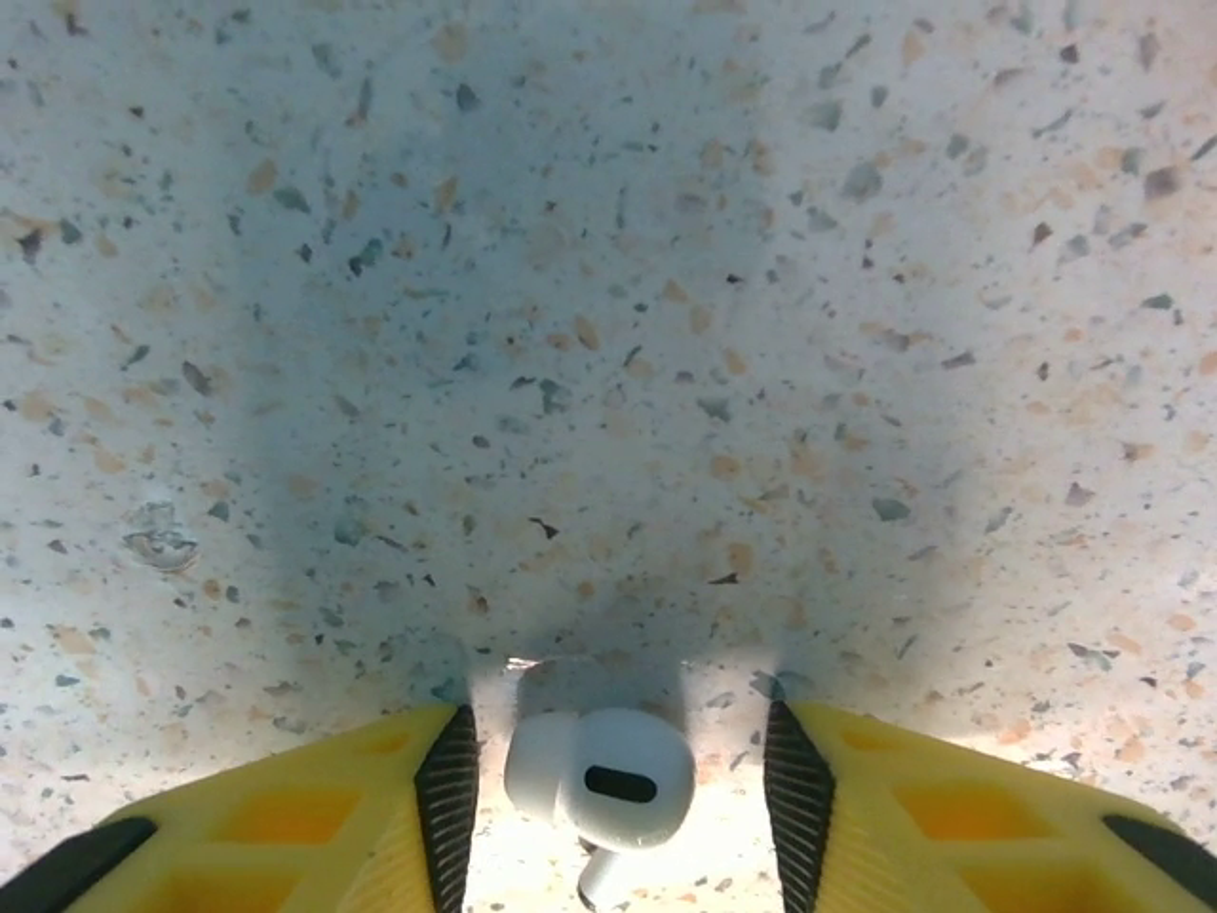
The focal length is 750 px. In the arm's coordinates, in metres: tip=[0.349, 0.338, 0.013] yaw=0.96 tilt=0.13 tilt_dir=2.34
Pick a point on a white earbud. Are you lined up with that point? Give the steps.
White earbud: pixel (599, 777)
Where the gripper would land: (622, 740)
Error right in the image ≈ -0.003 m
Error up in the image ≈ 0.004 m
Image right, in the arm's axes = (cos(yaw), sin(yaw)) = (cos(0.96), sin(0.96)) = (0.574, 0.819)
Image up, in the arm's axes = (-sin(yaw), cos(yaw)) = (-0.819, 0.574)
Move = error right × image right + error up × image up = -0.003 × (0.574, 0.819) + 0.004 × (-0.819, 0.574) = (-0.005, 0.000) m
Target = tip + move = (0.349, 0.338) + (-0.005, 0.000) = (0.344, 0.338) m
Distance to move = √((-0.005)² + 0.000²) = 0.005 m
Lined up (within 0.02 m)? 0.005 < 0.02, so yes
